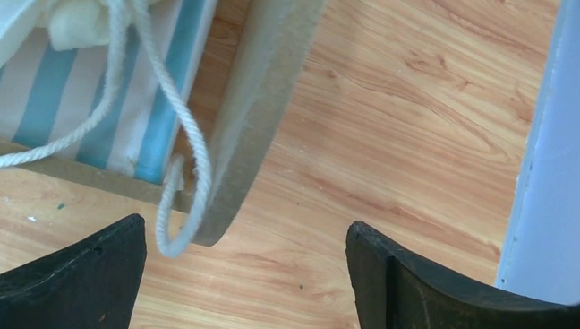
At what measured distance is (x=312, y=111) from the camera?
0.402 metres

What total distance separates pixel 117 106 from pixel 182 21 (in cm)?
7.5

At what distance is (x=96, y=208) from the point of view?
327mm

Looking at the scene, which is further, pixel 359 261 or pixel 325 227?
pixel 325 227

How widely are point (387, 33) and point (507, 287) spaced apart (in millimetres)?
353

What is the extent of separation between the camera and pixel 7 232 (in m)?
0.303

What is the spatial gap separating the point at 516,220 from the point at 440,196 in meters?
0.161

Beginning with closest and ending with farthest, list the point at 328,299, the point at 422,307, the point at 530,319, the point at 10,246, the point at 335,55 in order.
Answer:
the point at 530,319, the point at 422,307, the point at 10,246, the point at 328,299, the point at 335,55

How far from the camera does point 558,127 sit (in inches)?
20.89

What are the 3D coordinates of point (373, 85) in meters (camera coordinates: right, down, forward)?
(0.090, -0.085, 0.428)

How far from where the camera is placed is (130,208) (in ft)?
1.104

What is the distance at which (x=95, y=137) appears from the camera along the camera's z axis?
9.72 inches

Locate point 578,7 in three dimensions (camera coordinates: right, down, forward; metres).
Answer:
(0.395, -0.214, 0.563)

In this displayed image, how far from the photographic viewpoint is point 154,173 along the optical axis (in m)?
0.248

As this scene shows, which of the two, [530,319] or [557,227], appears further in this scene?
[557,227]

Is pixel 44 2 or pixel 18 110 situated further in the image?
pixel 18 110

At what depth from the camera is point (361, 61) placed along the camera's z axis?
426mm

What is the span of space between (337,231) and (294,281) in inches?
2.66

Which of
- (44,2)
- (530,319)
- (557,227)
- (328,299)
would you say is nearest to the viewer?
(530,319)

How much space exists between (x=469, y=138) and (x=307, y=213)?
0.714 ft

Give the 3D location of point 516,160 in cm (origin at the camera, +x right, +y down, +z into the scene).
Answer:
(26.9, -0.5, 47.8)

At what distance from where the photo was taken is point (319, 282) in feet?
1.268

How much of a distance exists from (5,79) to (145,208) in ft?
0.495
